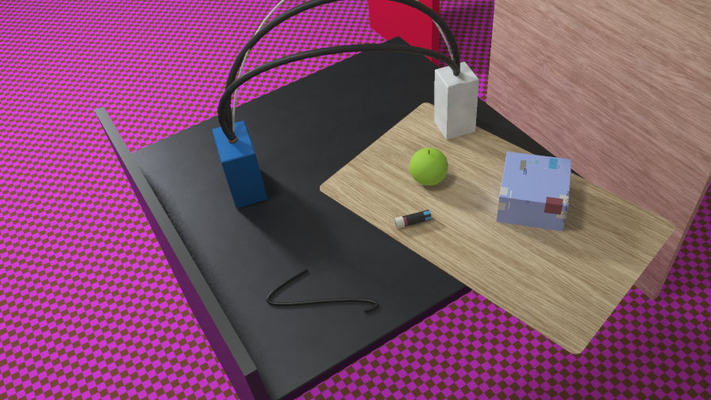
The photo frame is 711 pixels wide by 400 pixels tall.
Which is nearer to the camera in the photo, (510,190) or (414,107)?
(510,190)

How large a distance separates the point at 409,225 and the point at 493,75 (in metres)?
0.935

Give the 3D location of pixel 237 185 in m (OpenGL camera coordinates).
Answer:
(-0.234, 0.029, -1.283)

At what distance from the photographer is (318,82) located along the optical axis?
1.596 m

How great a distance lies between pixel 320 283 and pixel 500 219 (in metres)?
0.364

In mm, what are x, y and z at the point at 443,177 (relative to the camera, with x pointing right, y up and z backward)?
(176, 45, -1297)

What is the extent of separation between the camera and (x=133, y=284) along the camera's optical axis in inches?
79.84

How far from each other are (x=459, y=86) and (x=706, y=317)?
1.051m

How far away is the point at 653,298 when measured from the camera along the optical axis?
1.830m

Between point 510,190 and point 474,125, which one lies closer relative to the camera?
point 510,190

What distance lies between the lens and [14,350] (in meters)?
1.899

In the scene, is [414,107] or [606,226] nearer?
[606,226]

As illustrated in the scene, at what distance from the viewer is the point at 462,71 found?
1.339 metres

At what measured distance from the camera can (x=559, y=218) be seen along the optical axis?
3.924 feet

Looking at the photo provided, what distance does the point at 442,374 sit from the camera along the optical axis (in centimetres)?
173.8

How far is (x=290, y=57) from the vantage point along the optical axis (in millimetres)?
1146

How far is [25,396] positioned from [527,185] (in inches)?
58.37
